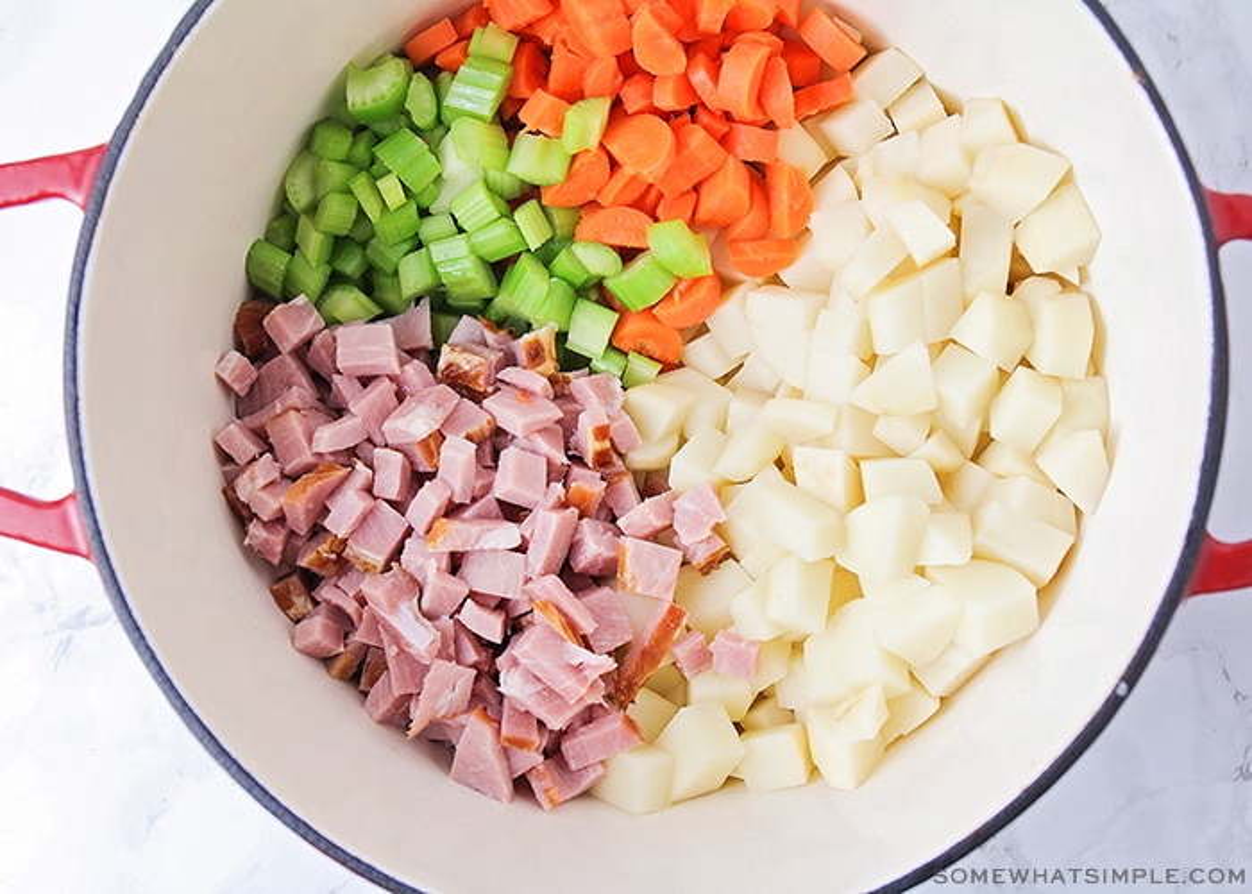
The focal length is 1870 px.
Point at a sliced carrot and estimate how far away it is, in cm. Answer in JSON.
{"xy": [743, 79], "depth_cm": 47.2}
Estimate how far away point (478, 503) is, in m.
0.48
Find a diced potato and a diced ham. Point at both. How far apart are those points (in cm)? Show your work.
Diced potato: at (700, 748), depth ≈ 46.2 cm
Diced ham: at (482, 759), depth ≈ 45.7 cm
Difference in the image plane ≈ 5.3 cm
Depth difference = 46.2 − 45.7 = 0.5 cm
Total distance = √(difference in the image plane² + depth difference²) = √(5.3² + 0.5²) = 5.3 cm
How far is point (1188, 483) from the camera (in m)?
0.42
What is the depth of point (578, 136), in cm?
48.0
